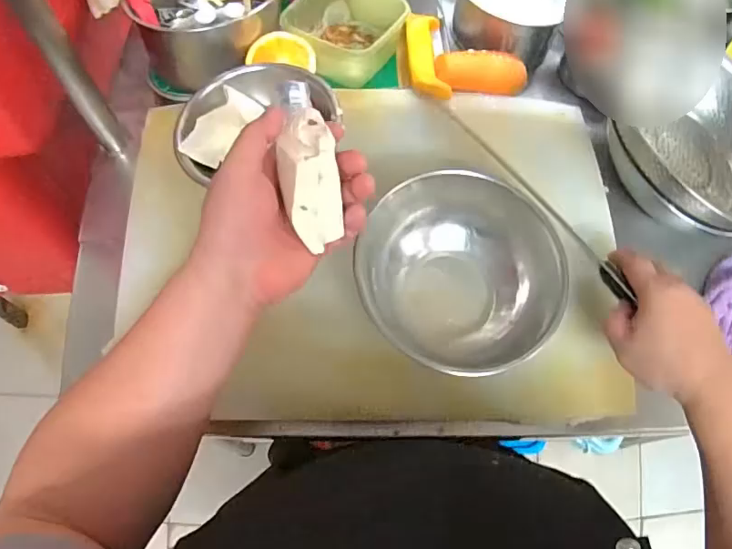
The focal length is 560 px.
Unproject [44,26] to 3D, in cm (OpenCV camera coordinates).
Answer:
(-27.0, -22.9, 39.7)

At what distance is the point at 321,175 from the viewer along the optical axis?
0.366 meters

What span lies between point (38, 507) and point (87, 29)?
0.577 meters

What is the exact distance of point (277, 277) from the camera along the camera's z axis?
1.197ft

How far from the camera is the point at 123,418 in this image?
288 mm

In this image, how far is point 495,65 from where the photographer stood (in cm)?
57.0

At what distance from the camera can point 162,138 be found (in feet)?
1.860

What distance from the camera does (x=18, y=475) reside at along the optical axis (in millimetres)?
272

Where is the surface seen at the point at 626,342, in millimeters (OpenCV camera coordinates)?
(207, 48, 408)

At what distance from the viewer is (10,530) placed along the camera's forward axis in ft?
0.814

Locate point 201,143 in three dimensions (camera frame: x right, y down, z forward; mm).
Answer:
(-144, -120, 478)

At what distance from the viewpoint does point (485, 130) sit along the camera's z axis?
0.539 metres

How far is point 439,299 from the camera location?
1.576 ft

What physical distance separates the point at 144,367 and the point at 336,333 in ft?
0.826
